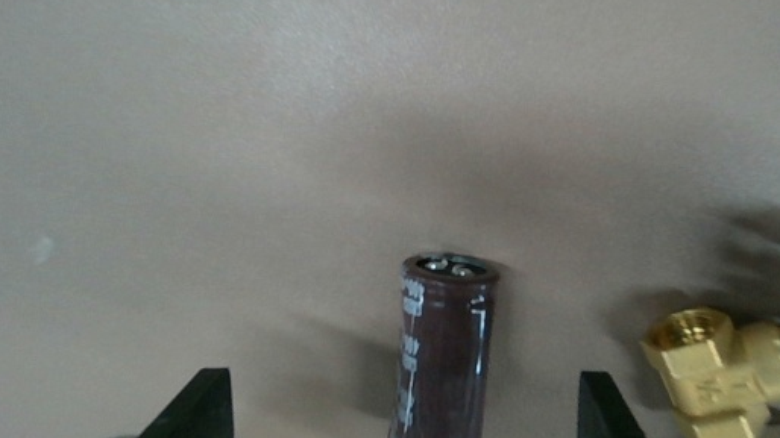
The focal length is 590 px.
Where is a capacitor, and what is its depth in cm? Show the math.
Location: (448, 288)
Endpoints: (400, 363), (488, 371)
Span in pixels = √((488 − 400)² + (371 − 363)²) = 88 px
Physical span ≈ 2.6 cm
Distance from the camera = focal length × physical span / span in pixels = 590 × 2.6 / 88 = 17.4 cm
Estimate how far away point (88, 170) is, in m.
0.195
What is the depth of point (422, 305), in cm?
16.6
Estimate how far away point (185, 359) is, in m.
0.201
